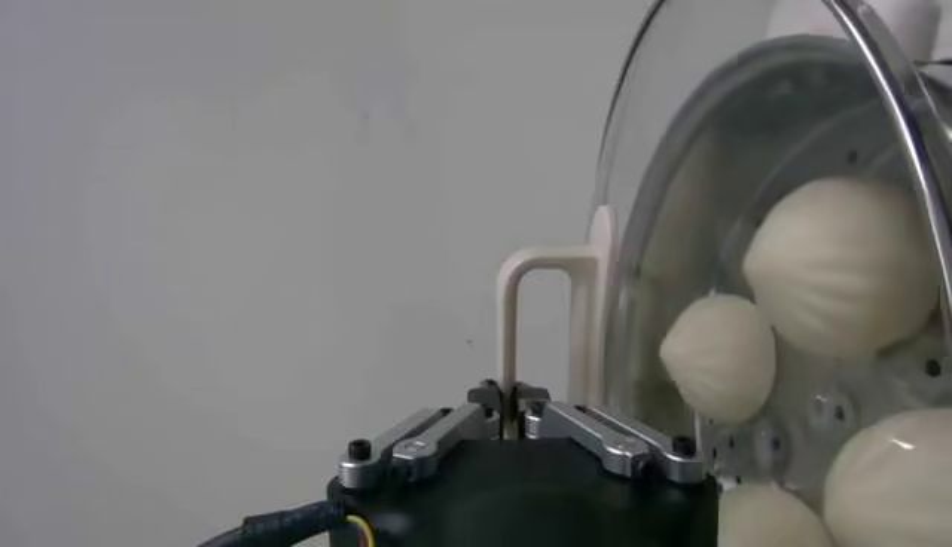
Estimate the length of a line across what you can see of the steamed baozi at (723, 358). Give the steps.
True size ≈ 7.2 cm
Opposite edges: (691, 303), (755, 412)
Size in pixels = sqrt((755 - 691)^2 + (412 - 303)^2) = 126 px
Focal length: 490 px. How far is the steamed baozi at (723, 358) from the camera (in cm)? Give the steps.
Distance = focal length * true size / size in pixels = 490 * 7.2 / 126 = 28.0 cm
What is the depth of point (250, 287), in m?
0.538
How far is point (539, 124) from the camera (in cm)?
50.6
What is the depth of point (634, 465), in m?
0.149
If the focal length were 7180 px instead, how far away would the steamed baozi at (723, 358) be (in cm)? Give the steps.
Distance = focal length * true size / size in pixels = 7180 * 7.2 / 126 = 410.3 cm
